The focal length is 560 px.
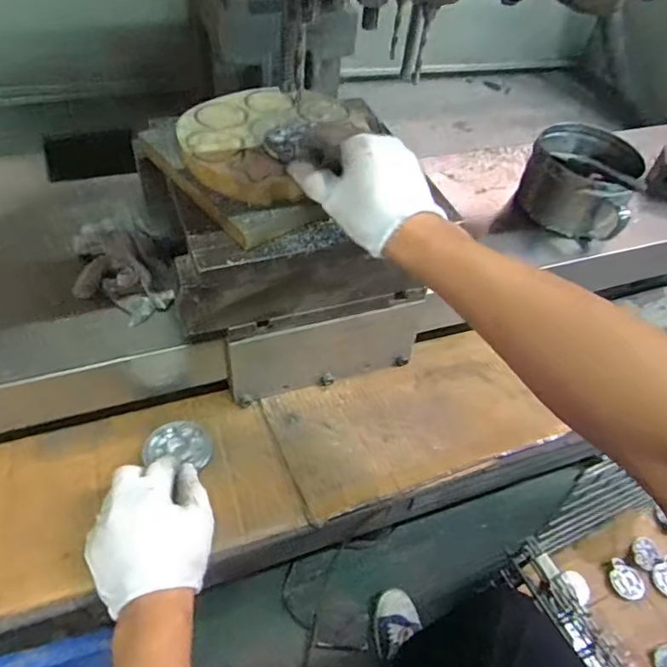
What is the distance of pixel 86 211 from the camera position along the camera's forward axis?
64.9 centimetres

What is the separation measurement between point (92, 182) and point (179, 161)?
1.588 ft

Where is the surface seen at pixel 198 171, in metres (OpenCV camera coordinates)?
(-0.118, -0.142, 0.488)

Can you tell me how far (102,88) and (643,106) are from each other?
3.708 feet

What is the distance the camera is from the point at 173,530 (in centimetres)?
44.6

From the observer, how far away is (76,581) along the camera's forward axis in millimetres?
459

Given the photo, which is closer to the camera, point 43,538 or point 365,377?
point 43,538

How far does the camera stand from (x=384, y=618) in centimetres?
114.4

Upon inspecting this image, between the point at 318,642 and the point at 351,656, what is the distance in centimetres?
7.2

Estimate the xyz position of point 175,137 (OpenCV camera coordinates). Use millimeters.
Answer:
(-145, -180, 512)

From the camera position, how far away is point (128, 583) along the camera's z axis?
423 millimetres

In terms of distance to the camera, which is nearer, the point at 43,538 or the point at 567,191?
the point at 43,538

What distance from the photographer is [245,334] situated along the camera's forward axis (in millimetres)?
542

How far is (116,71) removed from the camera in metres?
1.041

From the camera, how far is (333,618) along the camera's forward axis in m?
1.172

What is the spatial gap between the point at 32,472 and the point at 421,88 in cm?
110.0

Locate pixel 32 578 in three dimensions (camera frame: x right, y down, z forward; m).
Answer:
(-0.248, 0.203, 0.460)

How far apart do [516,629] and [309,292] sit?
0.557 metres

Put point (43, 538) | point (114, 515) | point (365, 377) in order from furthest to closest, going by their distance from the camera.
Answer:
point (365, 377)
point (43, 538)
point (114, 515)

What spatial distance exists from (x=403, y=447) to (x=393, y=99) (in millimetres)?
896

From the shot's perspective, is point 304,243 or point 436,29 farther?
point 436,29

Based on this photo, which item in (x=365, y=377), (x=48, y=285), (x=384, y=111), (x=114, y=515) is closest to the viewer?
(x=114, y=515)

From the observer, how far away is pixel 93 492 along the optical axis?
0.522m
